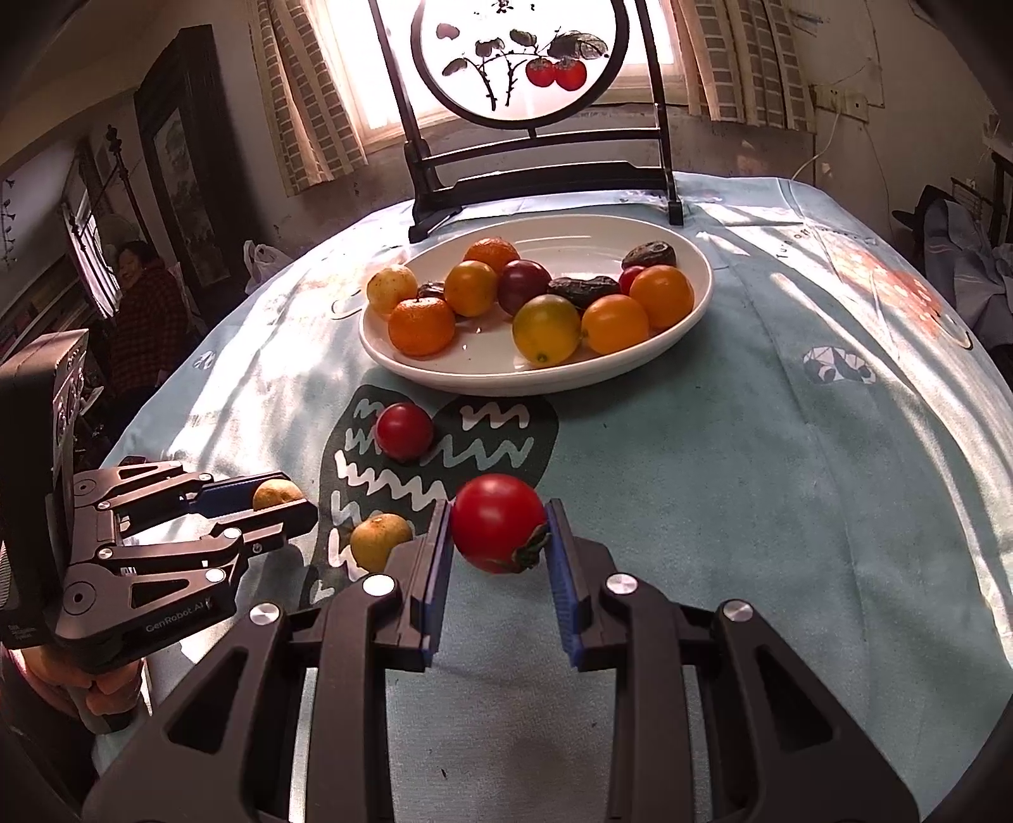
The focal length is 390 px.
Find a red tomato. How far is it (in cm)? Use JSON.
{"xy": [497, 518], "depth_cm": 10.4}
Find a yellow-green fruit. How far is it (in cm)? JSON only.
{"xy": [381, 532], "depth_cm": 15.0}
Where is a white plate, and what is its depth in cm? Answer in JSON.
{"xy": [483, 364], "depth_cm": 24.0}
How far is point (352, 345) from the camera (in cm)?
30.8
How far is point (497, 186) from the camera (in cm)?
47.9
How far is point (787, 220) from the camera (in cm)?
32.3
